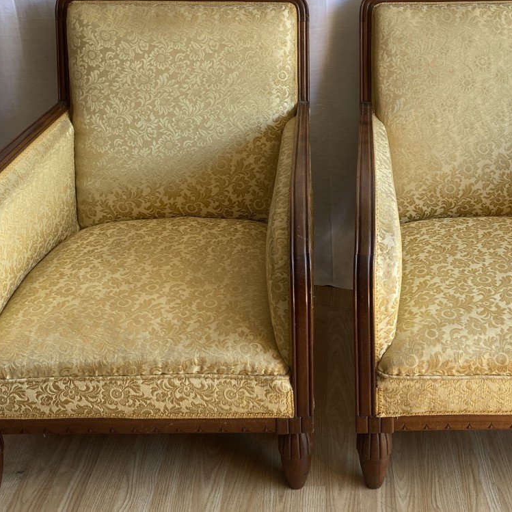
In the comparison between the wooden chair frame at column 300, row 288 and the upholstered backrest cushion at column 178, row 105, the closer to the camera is the wooden chair frame.
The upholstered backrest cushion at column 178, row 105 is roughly fifty-seven centimetres across.
